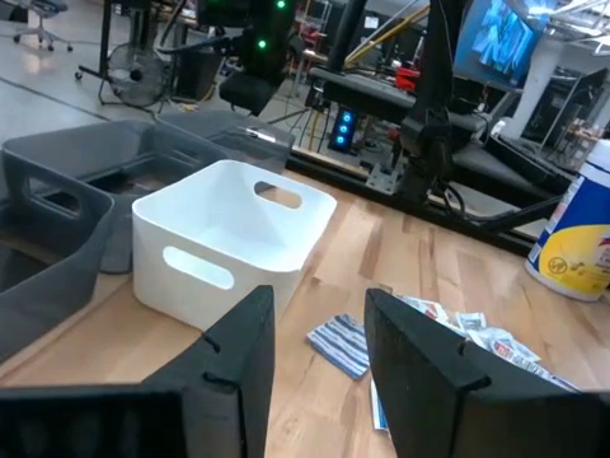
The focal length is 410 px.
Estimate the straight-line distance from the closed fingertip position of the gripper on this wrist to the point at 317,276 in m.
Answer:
0.361

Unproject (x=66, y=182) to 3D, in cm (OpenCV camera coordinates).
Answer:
(-19.4, -3.8, 32.6)

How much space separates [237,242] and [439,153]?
0.410 m

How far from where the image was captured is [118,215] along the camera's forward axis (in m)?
0.353

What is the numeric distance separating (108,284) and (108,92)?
3674mm

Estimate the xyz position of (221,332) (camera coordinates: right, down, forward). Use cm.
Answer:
(-1.6, 2.0, 7.7)

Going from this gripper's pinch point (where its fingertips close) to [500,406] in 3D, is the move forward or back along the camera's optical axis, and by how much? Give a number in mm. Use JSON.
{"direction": "back", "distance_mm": 57}

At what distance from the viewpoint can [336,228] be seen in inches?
23.66

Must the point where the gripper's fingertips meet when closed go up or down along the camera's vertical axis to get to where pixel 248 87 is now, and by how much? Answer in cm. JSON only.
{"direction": "up", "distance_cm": 20.0}

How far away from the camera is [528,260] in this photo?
654 mm

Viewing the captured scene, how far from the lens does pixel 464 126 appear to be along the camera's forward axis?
3.473 ft

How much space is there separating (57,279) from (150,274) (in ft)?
0.228

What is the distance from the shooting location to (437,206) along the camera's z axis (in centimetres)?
75.6

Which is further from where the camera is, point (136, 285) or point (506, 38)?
point (506, 38)

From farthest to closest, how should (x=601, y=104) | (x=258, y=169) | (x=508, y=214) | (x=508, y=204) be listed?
(x=601, y=104) → (x=508, y=204) → (x=508, y=214) → (x=258, y=169)

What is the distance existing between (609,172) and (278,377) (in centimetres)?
50.4

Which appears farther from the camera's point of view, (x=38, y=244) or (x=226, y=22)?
(x=226, y=22)

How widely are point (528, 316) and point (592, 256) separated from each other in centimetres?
14.5

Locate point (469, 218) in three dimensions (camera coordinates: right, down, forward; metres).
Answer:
(0.290, -0.019, 0.740)

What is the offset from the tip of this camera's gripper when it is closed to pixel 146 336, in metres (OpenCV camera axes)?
(-0.131, 0.065, 0.209)

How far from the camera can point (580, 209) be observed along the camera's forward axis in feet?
1.880

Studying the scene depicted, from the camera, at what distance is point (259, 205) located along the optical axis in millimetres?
495

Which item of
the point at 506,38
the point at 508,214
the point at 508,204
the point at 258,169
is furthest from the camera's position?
the point at 506,38

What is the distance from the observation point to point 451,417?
0.063 m

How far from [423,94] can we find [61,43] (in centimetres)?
480.7

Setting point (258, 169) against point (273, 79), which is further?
point (273, 79)

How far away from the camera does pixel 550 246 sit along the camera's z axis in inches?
24.06
